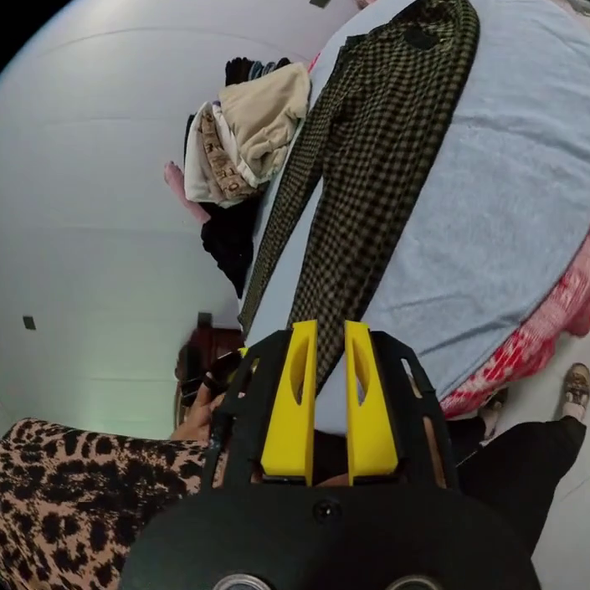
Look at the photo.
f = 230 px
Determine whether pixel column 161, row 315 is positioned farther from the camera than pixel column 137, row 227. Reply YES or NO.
YES.

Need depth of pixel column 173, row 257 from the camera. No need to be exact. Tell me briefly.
Approximately 1.7 metres.

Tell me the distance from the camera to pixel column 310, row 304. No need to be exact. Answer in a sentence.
Pixel column 310, row 304 sits about 0.5 metres away.

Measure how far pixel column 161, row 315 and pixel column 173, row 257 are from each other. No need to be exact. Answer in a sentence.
I get 0.5 metres.

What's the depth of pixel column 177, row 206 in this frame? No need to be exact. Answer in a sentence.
I'd say 1.5 metres.

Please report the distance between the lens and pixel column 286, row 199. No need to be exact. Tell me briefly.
0.8 metres, roughly.

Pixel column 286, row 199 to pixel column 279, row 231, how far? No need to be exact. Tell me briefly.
0.1 metres or so.

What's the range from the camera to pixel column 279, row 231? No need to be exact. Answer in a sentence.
The camera is 0.8 metres from pixel column 279, row 231.

